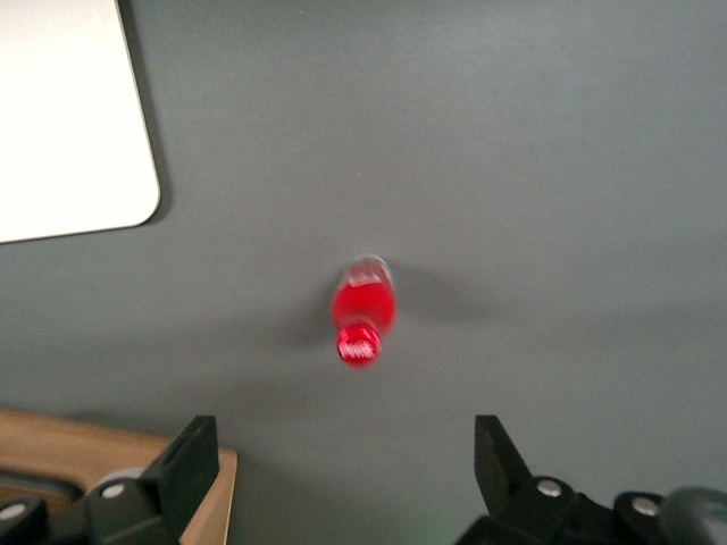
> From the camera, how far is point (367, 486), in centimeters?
50.1cm.
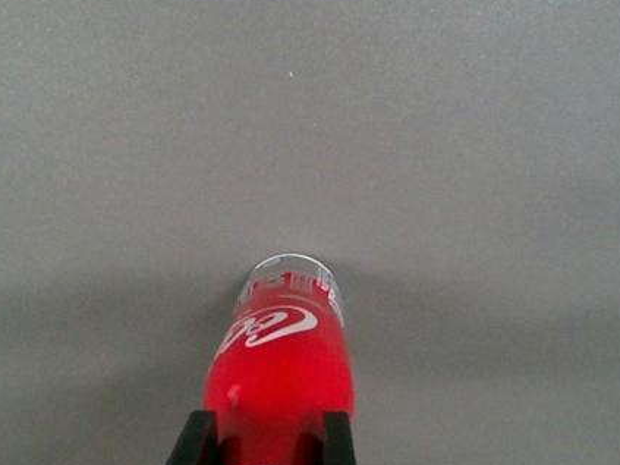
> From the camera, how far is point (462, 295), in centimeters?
29.8cm.
